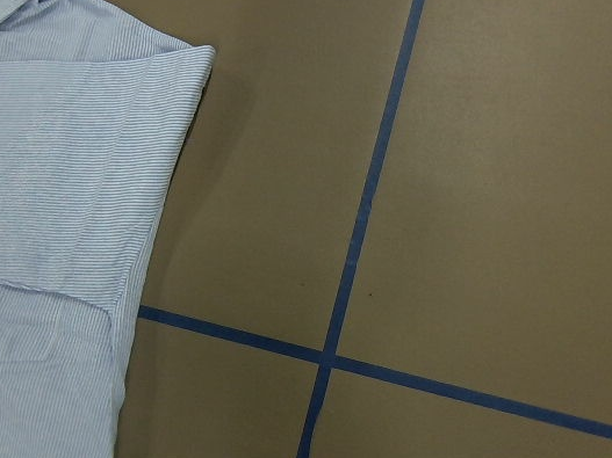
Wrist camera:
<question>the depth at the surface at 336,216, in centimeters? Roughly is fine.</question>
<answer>Estimated at 43 centimeters.</answer>
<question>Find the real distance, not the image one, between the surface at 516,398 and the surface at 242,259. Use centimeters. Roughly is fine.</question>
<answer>24 centimeters or so.</answer>
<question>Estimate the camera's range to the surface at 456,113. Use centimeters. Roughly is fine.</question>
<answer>Somewhere near 44 centimeters.</answer>
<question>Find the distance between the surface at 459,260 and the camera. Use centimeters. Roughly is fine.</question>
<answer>About 42 centimeters from the camera.</answer>
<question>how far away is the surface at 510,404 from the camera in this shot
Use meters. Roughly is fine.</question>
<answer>Around 0.40 meters.</answer>
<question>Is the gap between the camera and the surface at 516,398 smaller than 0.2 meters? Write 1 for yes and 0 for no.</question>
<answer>0</answer>
